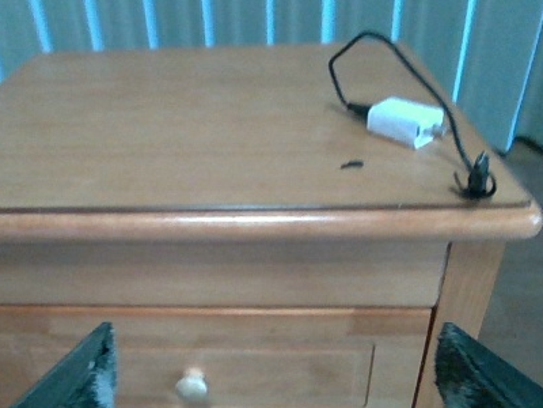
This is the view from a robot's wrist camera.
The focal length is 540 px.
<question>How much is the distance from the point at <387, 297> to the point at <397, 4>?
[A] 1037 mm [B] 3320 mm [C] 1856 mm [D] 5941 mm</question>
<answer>A</answer>
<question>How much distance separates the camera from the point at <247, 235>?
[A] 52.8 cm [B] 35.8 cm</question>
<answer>B</answer>
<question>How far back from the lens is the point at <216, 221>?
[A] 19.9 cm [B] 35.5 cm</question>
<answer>B</answer>
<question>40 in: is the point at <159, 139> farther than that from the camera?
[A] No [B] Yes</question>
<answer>A</answer>
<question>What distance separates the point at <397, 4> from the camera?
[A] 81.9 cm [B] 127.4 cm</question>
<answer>B</answer>
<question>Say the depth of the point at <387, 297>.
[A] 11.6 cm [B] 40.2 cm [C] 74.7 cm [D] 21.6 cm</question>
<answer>B</answer>
